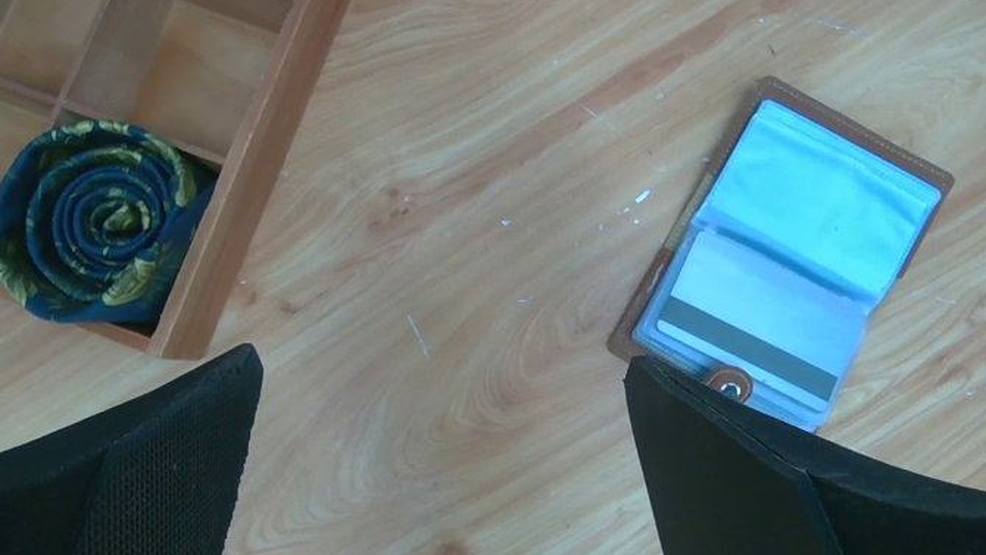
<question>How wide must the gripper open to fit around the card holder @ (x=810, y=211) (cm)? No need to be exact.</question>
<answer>10</answer>
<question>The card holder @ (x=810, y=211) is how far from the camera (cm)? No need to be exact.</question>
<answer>30</answer>
